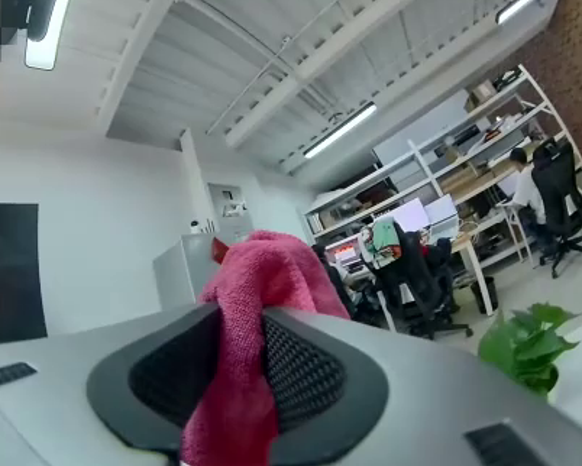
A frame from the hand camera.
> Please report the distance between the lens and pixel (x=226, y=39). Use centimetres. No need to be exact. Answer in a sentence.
Pixel (x=226, y=39) has a depth from the camera of 132 centimetres.
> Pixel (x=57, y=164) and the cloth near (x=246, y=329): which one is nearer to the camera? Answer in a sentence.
Comparing pixel (x=57, y=164) and the cloth near (x=246, y=329), the smaller distance from the camera belongs to the cloth near (x=246, y=329).
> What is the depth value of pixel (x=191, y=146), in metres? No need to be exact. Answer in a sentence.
The z-distance from the camera to pixel (x=191, y=146) is 2.07 metres.
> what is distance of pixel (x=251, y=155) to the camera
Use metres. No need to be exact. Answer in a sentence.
The z-distance from the camera to pixel (x=251, y=155) is 3.08 metres.
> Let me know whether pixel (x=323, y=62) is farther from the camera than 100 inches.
No.
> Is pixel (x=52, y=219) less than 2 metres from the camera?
Yes.
